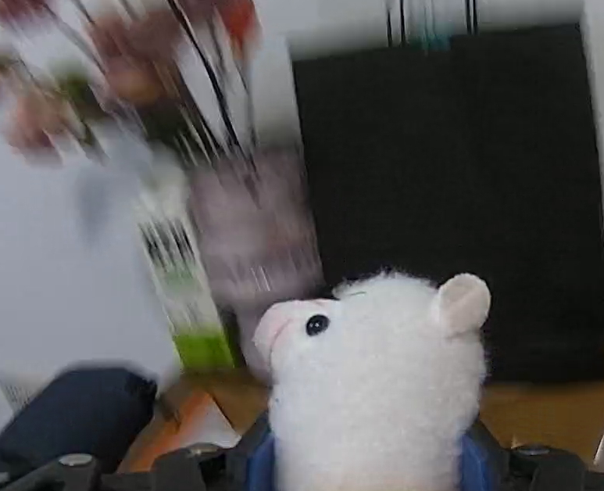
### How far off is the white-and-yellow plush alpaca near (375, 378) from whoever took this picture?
~4.6 inches

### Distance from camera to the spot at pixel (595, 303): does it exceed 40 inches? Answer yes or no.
no

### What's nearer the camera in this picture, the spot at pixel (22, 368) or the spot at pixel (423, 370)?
the spot at pixel (423, 370)

